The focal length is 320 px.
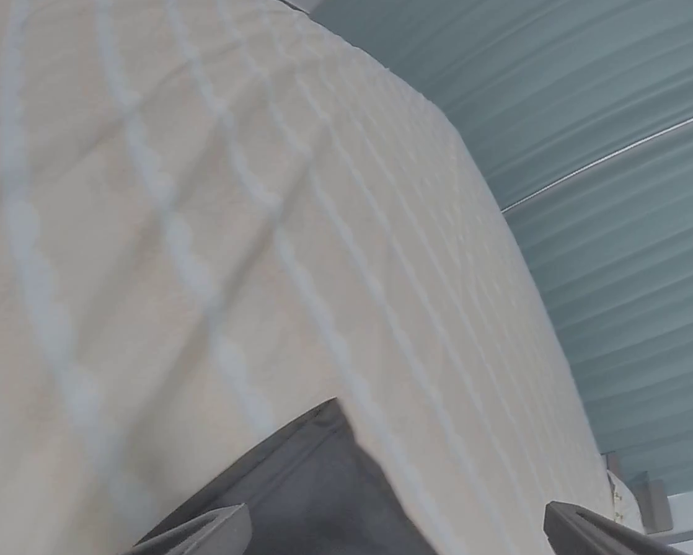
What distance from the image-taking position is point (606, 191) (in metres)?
1.084

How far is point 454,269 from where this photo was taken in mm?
464

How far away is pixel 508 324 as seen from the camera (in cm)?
56.3

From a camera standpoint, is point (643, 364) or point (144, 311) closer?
point (144, 311)

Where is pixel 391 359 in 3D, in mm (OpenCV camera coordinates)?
(37, 68, 260)

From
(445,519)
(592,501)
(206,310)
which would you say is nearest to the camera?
(206,310)

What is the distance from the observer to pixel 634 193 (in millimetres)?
1013

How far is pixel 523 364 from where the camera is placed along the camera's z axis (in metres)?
0.533

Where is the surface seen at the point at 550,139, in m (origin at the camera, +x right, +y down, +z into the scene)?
(0.837, -0.637, 1.202)

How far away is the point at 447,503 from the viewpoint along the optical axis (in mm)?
219

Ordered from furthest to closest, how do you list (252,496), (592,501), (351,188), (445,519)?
1. (592,501)
2. (351,188)
3. (445,519)
4. (252,496)

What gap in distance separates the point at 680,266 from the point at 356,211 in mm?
1446

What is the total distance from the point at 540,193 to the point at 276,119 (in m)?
1.322

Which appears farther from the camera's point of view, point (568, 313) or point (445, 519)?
point (568, 313)

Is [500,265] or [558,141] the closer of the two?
[500,265]

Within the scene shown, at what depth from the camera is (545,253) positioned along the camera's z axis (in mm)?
1269

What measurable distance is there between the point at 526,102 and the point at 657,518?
6.709ft

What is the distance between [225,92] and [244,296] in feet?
0.643

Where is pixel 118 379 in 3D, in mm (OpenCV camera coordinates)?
(-101, 38, 122)

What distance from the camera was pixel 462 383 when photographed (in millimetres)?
329

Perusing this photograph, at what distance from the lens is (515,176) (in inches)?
51.80

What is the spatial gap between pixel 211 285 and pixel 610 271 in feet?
4.899

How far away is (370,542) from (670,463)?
6.308ft
